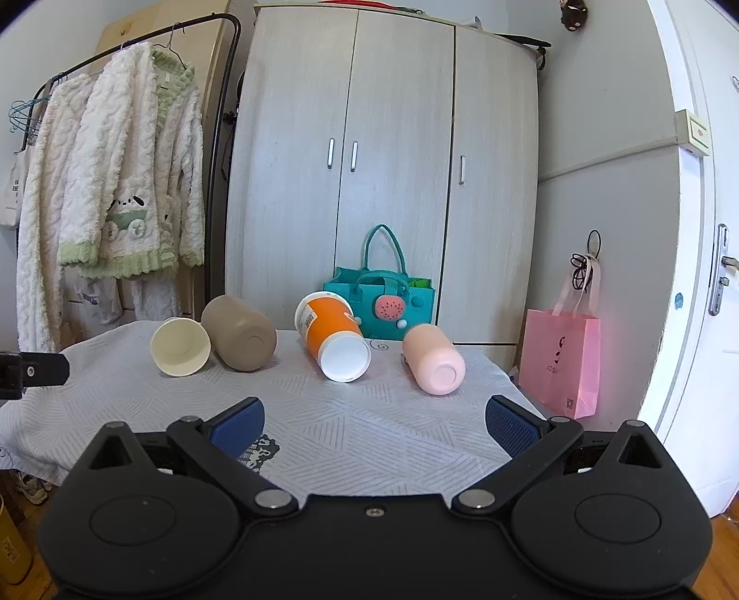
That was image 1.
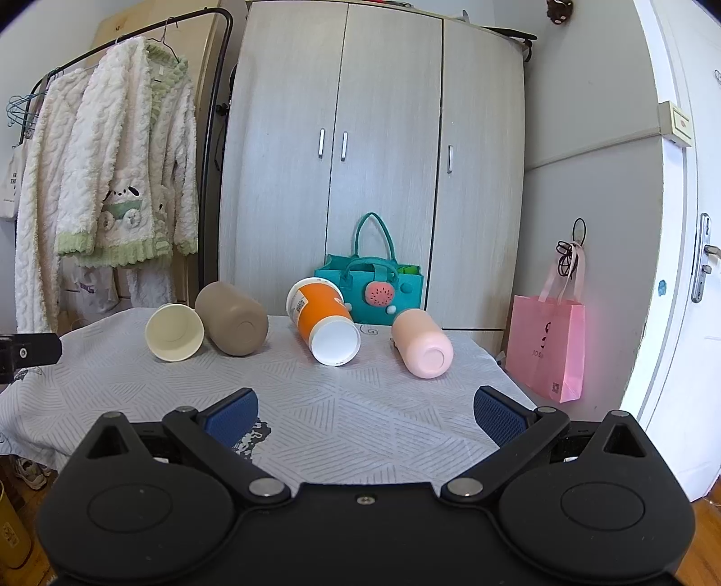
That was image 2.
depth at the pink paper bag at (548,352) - 0.828 m.
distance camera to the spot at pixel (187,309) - 0.354 m.
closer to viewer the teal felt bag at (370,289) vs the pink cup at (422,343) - The pink cup.
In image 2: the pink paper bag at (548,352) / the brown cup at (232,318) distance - 0.812 m.
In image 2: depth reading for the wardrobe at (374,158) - 0.989 m.
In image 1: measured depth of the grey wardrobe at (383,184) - 1.011 m.
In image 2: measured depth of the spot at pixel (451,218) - 1.077 m.
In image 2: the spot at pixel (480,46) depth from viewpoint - 0.900 m.
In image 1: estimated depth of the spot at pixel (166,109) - 0.680 m.
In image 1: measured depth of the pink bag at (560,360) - 0.844 m.
